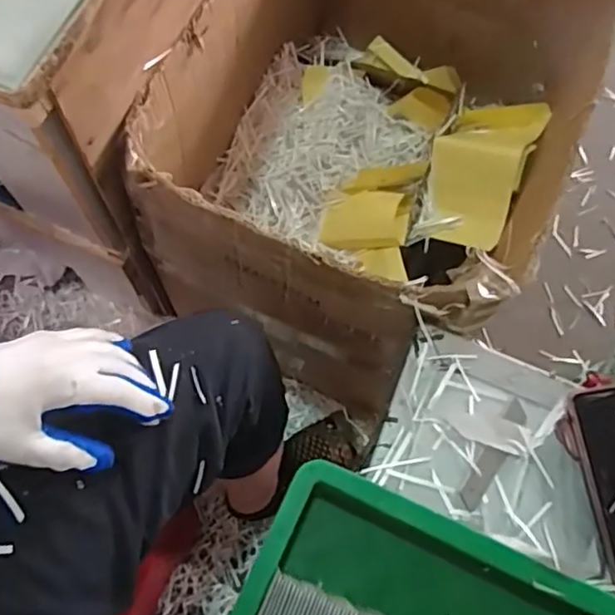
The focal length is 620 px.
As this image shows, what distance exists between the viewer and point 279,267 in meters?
0.62

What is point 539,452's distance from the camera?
55.5cm

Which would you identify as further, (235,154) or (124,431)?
(235,154)

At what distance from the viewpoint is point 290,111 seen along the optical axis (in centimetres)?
90.8

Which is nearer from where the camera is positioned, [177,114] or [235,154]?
[177,114]

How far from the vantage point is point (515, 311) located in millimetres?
1191

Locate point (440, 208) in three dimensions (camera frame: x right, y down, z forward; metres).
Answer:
(0.187, -0.144, 0.880)

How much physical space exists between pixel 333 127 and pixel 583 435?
1.785ft

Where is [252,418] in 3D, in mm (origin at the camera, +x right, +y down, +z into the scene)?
(-49, 94, 546)

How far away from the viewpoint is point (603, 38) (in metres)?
0.67

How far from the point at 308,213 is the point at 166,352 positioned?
0.41 m

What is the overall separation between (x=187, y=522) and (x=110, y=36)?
0.74 meters

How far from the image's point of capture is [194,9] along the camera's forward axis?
2.035 feet

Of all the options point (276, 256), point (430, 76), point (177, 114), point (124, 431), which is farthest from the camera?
point (430, 76)

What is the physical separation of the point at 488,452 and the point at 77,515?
0.34m

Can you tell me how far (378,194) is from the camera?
832mm

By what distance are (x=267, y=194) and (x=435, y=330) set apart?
1.269ft

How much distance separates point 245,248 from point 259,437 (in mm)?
182

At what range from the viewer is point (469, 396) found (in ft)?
1.85

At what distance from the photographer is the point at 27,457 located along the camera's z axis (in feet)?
1.28

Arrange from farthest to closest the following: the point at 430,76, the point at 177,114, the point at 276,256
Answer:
the point at 430,76, the point at 177,114, the point at 276,256

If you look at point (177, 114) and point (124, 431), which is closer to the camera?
point (124, 431)

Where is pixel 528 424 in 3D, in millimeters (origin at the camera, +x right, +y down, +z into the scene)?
(194, 101, 560)
